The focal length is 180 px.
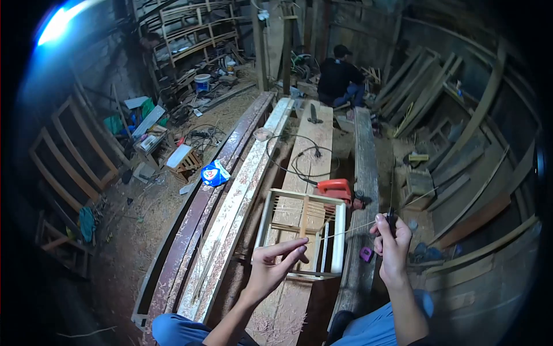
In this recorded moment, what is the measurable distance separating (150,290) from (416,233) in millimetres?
1950

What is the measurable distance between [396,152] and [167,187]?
263.4cm

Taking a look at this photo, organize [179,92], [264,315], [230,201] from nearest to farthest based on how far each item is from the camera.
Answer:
[264,315] → [230,201] → [179,92]

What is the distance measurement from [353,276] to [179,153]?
168.4cm

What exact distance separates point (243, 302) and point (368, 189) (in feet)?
2.799

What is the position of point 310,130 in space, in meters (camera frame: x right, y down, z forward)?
(0.228, -0.306, 1.177)

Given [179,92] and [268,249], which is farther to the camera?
[179,92]

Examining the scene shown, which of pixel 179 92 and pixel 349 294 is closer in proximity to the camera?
pixel 349 294

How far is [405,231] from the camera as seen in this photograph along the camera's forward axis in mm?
255

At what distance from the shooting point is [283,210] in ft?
2.737

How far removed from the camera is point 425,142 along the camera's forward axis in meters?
1.619

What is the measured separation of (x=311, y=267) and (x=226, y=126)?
82.04 inches

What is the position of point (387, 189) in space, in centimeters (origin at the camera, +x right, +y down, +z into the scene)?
(109.0, 14.2, 150.4)

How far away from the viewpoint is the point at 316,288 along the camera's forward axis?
97.4 cm

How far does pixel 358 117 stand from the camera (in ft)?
4.281

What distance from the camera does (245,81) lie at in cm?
300.4

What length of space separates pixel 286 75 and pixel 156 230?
257.4 cm

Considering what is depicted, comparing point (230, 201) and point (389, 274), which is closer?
point (389, 274)

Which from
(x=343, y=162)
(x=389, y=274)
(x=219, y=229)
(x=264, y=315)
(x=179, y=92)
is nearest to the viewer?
(x=389, y=274)

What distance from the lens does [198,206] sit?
2.763 ft

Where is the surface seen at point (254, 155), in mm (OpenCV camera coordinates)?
(-133, -120, 1043)

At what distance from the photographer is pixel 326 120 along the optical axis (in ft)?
4.072

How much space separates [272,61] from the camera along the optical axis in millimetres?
2975
